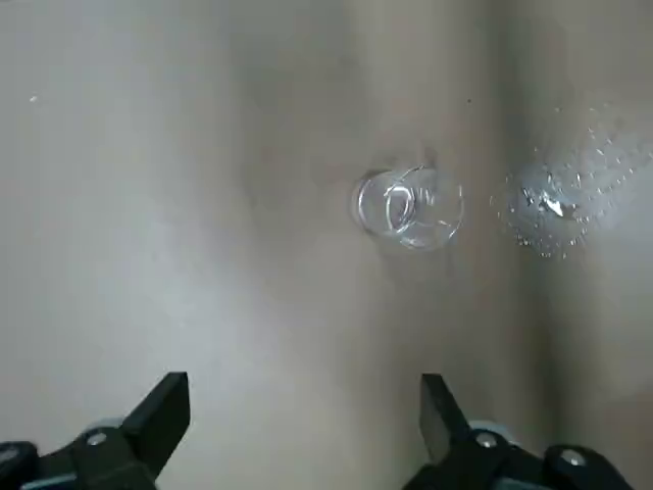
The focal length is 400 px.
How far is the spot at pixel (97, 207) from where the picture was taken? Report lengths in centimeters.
46.3 centimeters
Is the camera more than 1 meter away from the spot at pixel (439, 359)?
nope
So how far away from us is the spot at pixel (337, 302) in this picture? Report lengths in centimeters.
55.5 centimeters
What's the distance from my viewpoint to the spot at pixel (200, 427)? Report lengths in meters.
0.536 meters
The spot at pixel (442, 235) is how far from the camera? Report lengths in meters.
0.577 meters
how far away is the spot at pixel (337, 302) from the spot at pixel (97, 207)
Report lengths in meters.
0.323 meters
